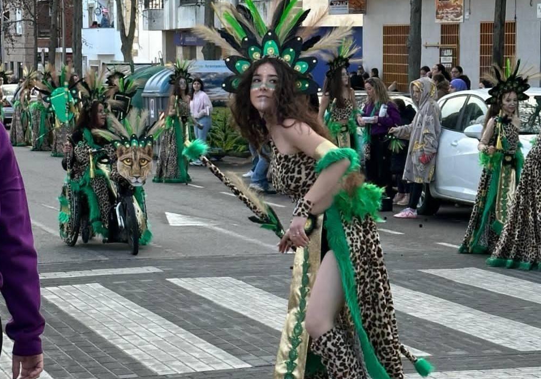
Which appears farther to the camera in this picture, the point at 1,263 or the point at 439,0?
the point at 439,0

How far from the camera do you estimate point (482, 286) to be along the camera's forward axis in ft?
35.1

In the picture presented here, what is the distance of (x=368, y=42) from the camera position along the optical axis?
4254cm

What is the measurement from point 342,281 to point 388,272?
6.05 m

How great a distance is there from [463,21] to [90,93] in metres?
24.3

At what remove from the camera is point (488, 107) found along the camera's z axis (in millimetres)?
13445

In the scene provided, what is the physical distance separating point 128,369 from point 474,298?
3.61 m

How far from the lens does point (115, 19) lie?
78326mm

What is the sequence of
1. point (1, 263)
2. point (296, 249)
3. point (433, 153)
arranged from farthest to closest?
point (433, 153) → point (296, 249) → point (1, 263)

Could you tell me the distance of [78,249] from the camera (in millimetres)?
13233

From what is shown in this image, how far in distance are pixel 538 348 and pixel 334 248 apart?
325 centimetres

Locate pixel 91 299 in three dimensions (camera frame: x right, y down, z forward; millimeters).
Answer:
(-1454, 892, 9949)

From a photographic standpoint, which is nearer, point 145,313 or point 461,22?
point 145,313

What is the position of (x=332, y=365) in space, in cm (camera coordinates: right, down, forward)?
(27, 77, 535)

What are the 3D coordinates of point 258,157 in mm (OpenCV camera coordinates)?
(-204, -528, 20320)

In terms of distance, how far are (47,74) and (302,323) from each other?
23.6m

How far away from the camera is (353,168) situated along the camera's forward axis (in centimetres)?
545

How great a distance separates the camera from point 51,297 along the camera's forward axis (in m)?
10.0

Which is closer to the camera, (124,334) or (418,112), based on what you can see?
(124,334)

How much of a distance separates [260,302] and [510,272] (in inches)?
116

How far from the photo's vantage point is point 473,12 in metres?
35.4

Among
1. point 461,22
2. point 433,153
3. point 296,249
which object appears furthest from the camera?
point 461,22

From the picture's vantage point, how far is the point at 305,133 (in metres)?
5.46
